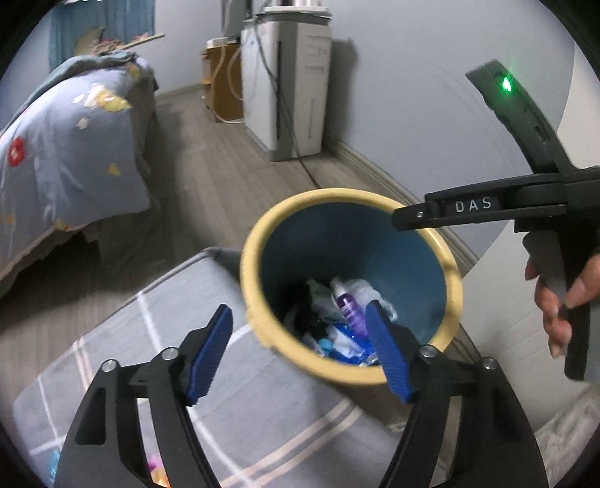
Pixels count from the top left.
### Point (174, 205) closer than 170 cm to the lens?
yes

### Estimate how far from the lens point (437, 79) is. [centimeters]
40.2 cm

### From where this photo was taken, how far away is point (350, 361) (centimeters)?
31.8 cm

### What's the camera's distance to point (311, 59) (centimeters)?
61.0 cm

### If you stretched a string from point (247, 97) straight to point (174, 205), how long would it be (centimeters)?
59.6 cm

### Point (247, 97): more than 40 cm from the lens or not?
yes

